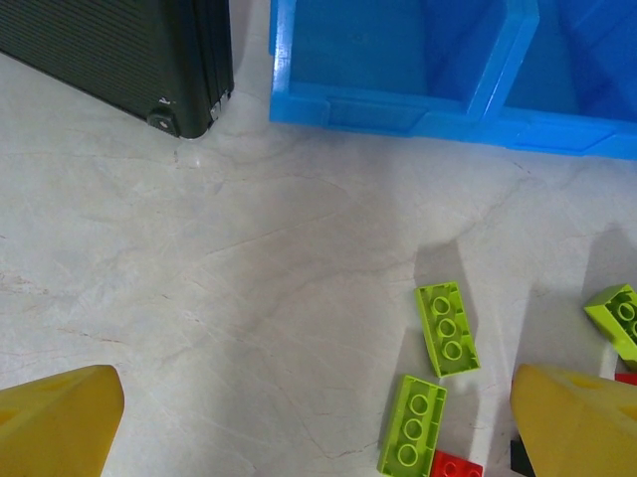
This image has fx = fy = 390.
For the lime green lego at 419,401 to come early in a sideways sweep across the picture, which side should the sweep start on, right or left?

Right

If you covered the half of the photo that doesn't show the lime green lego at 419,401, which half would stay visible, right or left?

Right

